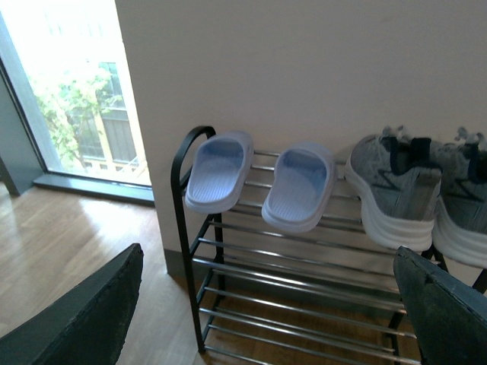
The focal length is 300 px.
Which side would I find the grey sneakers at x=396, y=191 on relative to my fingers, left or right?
right

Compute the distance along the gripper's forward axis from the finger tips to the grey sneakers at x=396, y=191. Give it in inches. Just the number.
9.9

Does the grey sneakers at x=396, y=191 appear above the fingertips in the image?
yes

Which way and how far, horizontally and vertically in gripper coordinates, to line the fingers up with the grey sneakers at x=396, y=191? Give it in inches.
right by 7.2, down by 5.0

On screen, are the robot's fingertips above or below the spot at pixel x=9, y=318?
above

